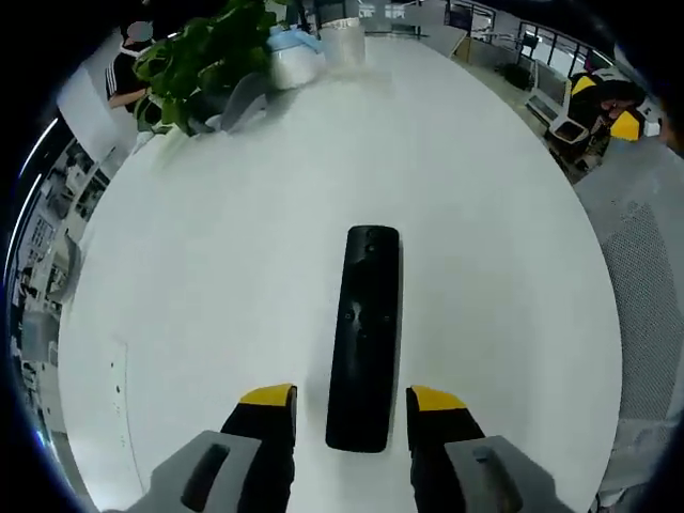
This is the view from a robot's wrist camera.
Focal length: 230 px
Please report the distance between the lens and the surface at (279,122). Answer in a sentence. The depth of the surface at (279,122) is 26 centimetres.
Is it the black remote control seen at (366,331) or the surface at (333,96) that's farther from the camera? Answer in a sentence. Of the pair the black remote control seen at (366,331) and the surface at (333,96), the one farther out is the surface at (333,96).
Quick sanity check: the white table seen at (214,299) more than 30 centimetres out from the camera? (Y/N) N
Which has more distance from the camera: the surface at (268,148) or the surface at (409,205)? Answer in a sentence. Of the two, the surface at (409,205) and the surface at (268,148), the farther is the surface at (268,148).
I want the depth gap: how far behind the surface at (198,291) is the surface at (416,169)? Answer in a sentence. The extra depth of the surface at (416,169) over the surface at (198,291) is 3 centimetres.
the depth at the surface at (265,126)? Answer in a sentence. In camera coordinates, the surface at (265,126) has a depth of 26 centimetres.
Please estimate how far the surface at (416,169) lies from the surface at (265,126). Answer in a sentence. The 3D distance between the surface at (416,169) and the surface at (265,126) comes to 23 centimetres.
